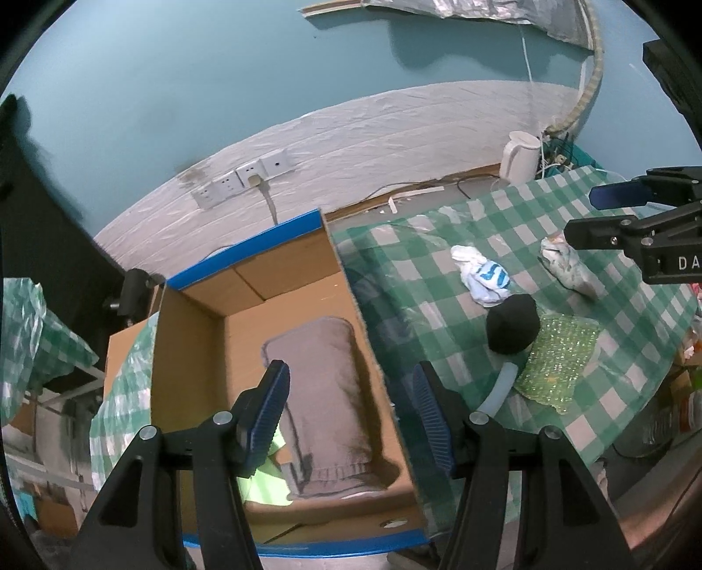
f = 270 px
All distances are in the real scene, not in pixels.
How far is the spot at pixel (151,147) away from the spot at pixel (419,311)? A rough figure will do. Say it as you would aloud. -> eighty-four centimetres
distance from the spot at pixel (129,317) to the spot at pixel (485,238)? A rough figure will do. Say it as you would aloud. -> one hundred six centimetres
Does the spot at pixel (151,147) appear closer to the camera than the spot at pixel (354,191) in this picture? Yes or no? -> yes
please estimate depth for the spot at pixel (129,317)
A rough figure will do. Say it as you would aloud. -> seventy-two centimetres
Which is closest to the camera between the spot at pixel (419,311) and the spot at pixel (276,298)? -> the spot at pixel (419,311)
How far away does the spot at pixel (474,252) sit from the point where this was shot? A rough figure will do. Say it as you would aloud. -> thirty centimetres
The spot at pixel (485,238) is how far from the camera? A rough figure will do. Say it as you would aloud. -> thirty-five centimetres
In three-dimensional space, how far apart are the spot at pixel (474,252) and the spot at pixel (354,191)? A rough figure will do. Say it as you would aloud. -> sixty-nine centimetres
